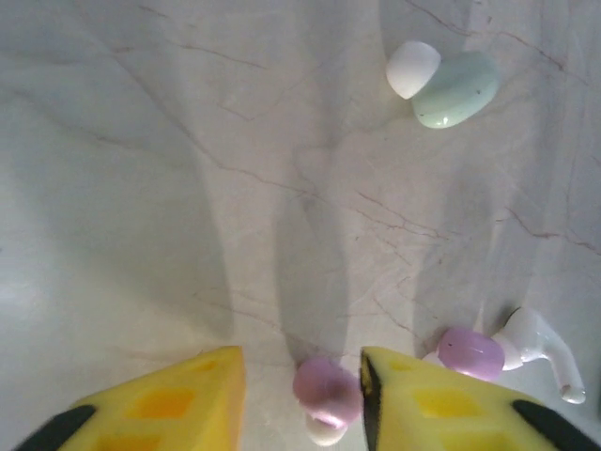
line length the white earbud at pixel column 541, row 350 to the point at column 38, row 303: 14.2 cm
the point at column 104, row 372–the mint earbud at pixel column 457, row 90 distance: 10.5 cm
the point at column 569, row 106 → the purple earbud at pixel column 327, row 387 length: 11.4 cm
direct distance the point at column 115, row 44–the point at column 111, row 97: 1.0 cm
